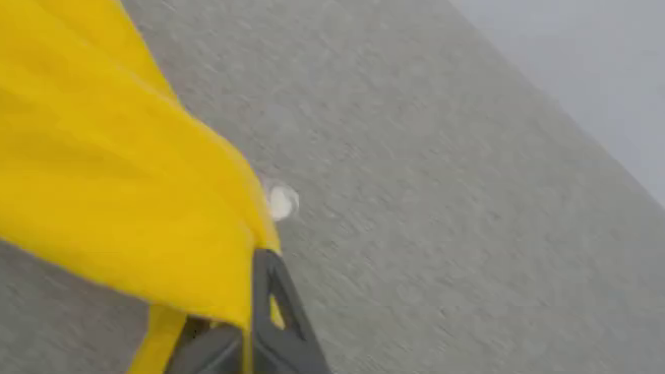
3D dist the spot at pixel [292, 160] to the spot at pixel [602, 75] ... 34.4 centimeters
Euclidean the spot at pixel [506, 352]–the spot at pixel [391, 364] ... 6.4 centimeters
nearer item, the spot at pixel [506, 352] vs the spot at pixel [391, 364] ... The spot at pixel [391, 364]
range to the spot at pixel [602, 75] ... 43.7 centimeters
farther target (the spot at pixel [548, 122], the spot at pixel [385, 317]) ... The spot at pixel [548, 122]
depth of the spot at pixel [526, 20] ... 42.8 centimeters
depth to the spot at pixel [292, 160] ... 19.1 centimeters
